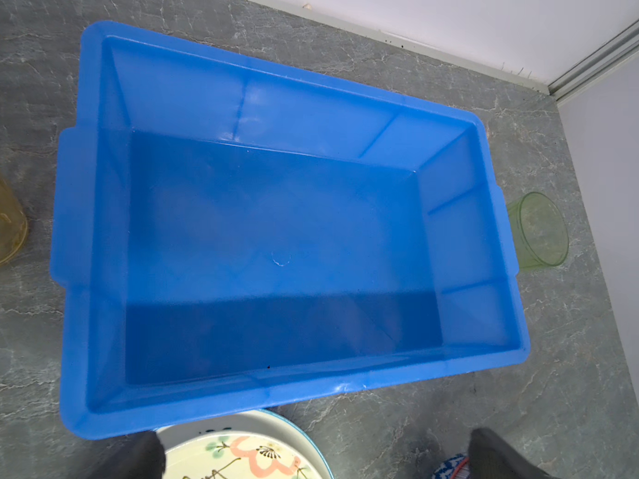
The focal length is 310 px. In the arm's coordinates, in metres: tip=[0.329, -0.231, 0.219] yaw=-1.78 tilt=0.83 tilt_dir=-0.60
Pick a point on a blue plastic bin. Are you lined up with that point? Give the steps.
Blue plastic bin: pixel (282, 257)
Going straight down, the gripper lands at: (238, 410)
Offset right in the image ~ 0.055 m
Offset up in the image ~ 0.125 m
Image right, in the arm's axes = (cos(yaw), sin(yaw)) = (cos(-1.78), sin(-1.78)) = (-0.208, -0.978)
Image up, in the arm's axes = (-sin(yaw), cos(yaw)) = (0.978, -0.208)
Move = offset right * image right + offset up * image up = 0.055 * (-0.208, -0.978) + 0.125 * (0.978, -0.208) = (0.111, -0.080) m
Target = tip + move = (0.329, -0.231) + (0.111, -0.080) = (0.440, -0.311) m
Length of the move = sqrt(0.111**2 + (-0.080)**2) = 0.137 m
Lined up (within 0.02 m)? 0.137 >= 0.02, so no
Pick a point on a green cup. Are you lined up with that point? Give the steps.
Green cup: pixel (535, 216)
Going straight down, the gripper lands at: (238, 410)
Offset right in the image ~ 0.321 m
Offset up in the image ~ 0.175 m
Image right, in the arm's axes = (cos(yaw), sin(yaw)) = (cos(-1.78), sin(-1.78)) = (-0.208, -0.978)
Image up, in the arm's axes = (-sin(yaw), cos(yaw)) = (0.978, -0.208)
Move = offset right * image right + offset up * image up = 0.321 * (-0.208, -0.978) + 0.175 * (0.978, -0.208) = (0.104, -0.350) m
Target = tip + move = (0.329, -0.231) + (0.104, -0.350) = (0.433, -0.581) m
Length of the move = sqrt(0.104**2 + (-0.350)**2) = 0.365 m
Lined up (within 0.02 m)? 0.365 >= 0.02, so no
